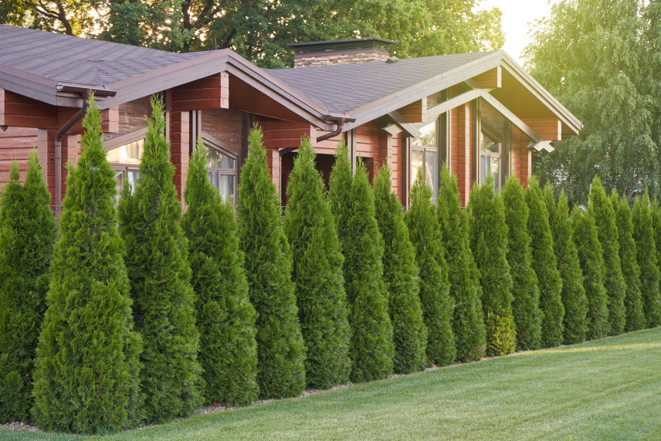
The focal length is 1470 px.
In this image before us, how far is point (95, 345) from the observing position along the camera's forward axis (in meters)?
11.5

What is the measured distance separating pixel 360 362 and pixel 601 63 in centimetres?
3844

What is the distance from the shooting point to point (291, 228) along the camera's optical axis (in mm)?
15892

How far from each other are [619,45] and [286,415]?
1579 inches

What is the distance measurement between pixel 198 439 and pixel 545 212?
12013 millimetres

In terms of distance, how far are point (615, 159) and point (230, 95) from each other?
1257 inches

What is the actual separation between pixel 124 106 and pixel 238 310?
7.01 m

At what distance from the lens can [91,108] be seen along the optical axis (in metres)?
12.4

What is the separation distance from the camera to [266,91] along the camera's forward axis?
66.6 feet

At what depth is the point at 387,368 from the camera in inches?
645

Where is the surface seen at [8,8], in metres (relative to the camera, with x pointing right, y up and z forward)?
(-11.48, 7.55, 52.38)

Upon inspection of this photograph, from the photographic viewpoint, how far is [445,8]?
6328 centimetres

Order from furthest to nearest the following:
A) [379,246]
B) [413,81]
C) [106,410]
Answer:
1. [413,81]
2. [379,246]
3. [106,410]

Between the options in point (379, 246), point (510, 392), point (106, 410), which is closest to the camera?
point (106, 410)

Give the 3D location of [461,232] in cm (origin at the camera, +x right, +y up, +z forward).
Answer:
(171, -15, 1914)

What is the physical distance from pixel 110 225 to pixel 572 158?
144 ft

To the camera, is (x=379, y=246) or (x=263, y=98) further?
(x=263, y=98)

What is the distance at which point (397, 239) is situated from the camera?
57.0 ft

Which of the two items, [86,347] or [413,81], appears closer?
[86,347]

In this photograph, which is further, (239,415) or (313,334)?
(313,334)

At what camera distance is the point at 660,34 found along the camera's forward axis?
1988 inches

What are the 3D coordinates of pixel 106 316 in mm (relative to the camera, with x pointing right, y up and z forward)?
(-1781, -760, 11652)

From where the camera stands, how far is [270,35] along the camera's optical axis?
185 feet
